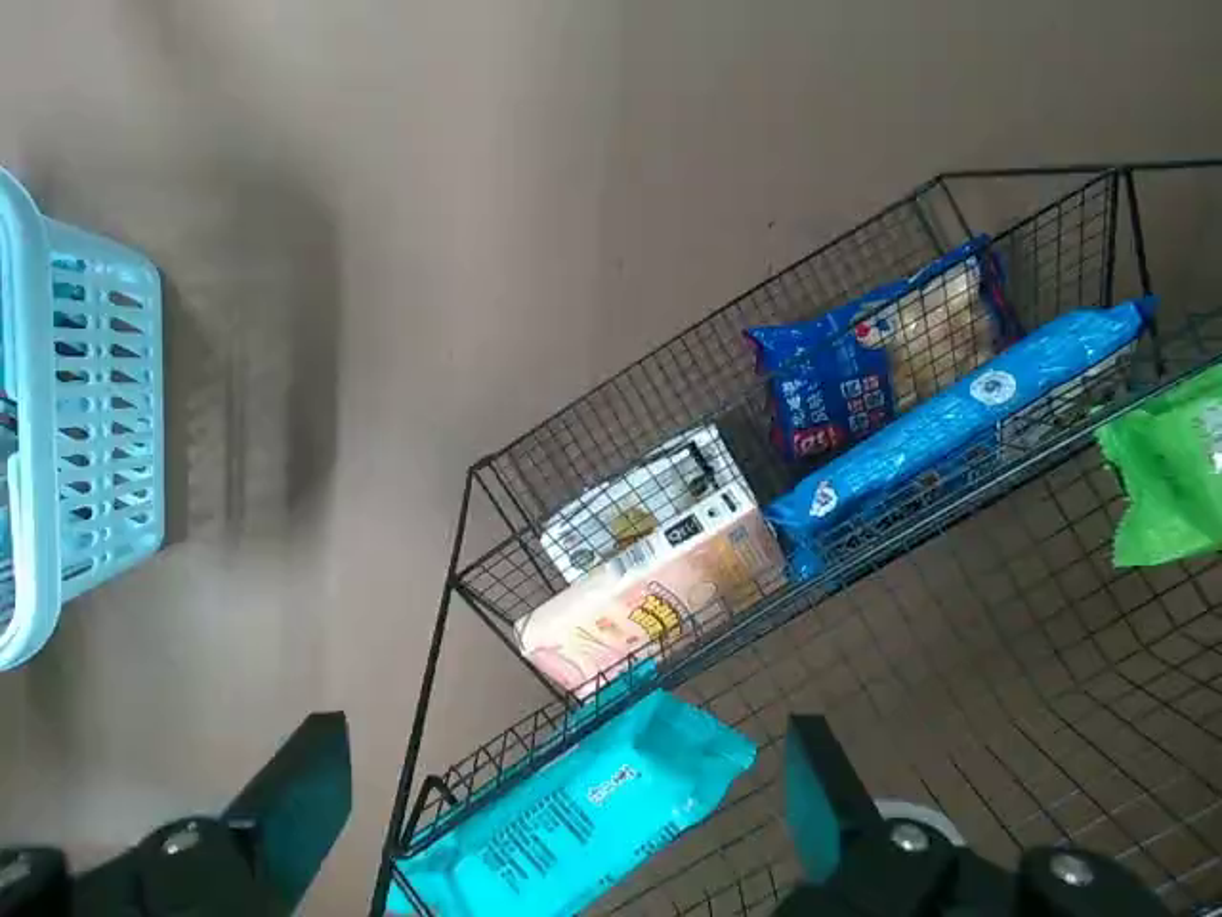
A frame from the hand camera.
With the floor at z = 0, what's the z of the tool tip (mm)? The tips are 449 mm up.
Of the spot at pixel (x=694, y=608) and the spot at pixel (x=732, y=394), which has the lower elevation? The spot at pixel (x=732, y=394) is lower.
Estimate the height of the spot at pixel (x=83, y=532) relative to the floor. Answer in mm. It's 79 mm up.
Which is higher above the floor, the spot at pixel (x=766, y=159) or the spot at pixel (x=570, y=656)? It's the spot at pixel (x=570, y=656).
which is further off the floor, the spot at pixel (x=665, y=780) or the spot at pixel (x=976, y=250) It's the spot at pixel (x=665, y=780).
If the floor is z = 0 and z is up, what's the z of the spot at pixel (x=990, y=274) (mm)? It's 44 mm up.
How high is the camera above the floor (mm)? The camera is at 596 mm.
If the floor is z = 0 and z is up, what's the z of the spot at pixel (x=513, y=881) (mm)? It's 386 mm up.
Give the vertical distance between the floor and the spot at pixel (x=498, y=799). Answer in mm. Its height is 380 mm.
